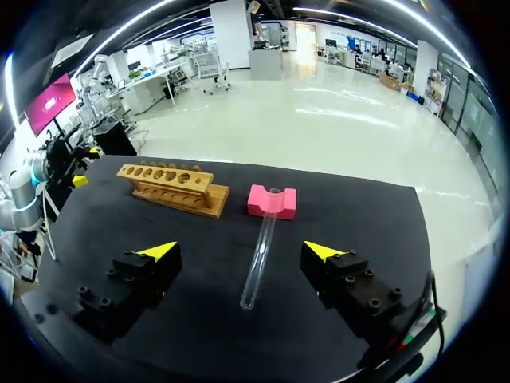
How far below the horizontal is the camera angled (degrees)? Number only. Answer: 53
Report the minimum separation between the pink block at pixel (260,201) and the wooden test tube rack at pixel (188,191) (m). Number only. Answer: 0.048
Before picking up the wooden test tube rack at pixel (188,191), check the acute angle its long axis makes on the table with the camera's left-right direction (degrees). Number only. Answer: 12
